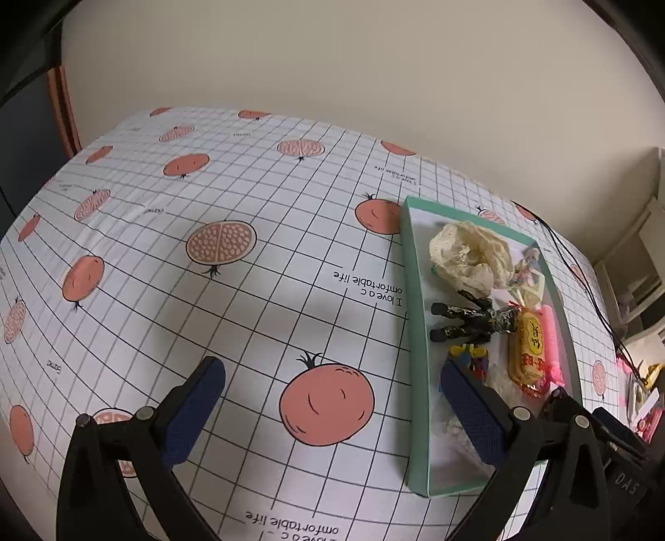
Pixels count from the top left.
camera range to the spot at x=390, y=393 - 7.3 inches
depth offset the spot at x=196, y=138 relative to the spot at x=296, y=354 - 6.2 inches
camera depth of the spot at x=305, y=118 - 17.7 inches
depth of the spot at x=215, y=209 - 10.2 inches
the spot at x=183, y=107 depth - 16.9 inches
